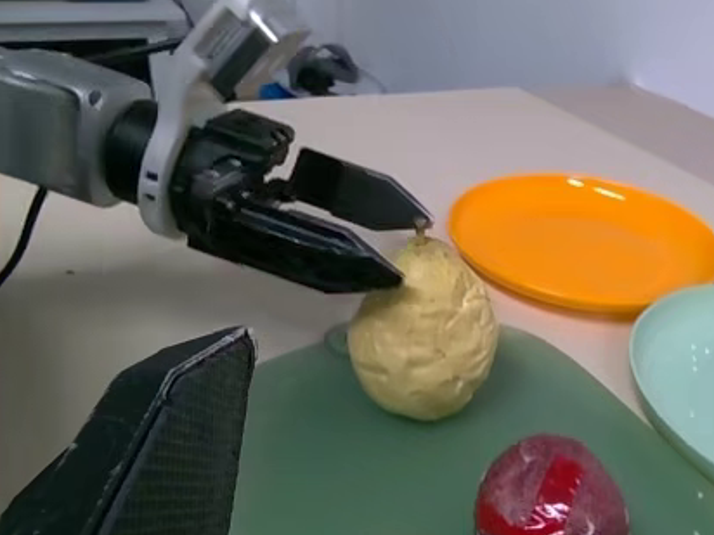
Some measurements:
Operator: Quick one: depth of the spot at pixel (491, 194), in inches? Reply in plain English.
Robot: Measured from the camera, the spot at pixel (491, 194) is 21.8 in away.
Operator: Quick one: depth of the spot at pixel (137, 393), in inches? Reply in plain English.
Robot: Measured from the camera, the spot at pixel (137, 393) is 2.9 in away.
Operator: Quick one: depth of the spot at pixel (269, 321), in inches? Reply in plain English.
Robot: Measured from the camera, the spot at pixel (269, 321) is 16.0 in away.
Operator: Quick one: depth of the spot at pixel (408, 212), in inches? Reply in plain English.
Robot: Measured from the camera, the spot at pixel (408, 212) is 13.9 in away.
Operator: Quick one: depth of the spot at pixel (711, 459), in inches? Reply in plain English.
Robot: Measured from the camera, the spot at pixel (711, 459) is 11.3 in away.
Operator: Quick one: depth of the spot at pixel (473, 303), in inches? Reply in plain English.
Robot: Measured from the camera, the spot at pixel (473, 303) is 11.9 in away.
